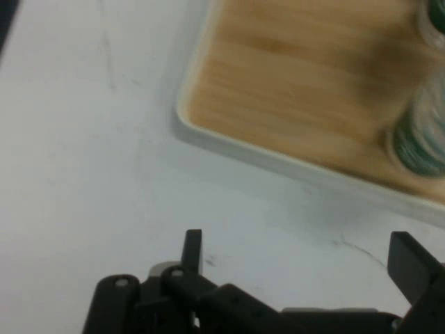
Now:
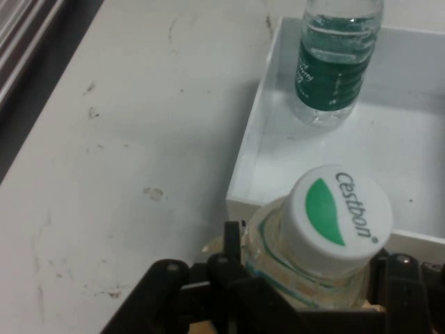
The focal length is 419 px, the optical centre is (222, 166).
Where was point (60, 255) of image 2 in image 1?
out of view
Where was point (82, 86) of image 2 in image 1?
out of view
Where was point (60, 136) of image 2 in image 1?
out of view
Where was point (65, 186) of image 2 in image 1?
out of view
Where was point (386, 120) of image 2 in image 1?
out of view
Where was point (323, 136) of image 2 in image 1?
out of view
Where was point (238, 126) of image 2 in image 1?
out of view
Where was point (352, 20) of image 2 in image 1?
out of view
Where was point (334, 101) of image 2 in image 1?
out of view
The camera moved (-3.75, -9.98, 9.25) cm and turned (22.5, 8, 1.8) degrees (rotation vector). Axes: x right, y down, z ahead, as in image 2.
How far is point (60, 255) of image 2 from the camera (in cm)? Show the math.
In image 1: out of view, so can't triangulate
Depth by eye ≈ 37.4 cm
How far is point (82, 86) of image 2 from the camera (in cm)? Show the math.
In image 1: out of view, so can't triangulate
Depth by eye ≈ 47.3 cm
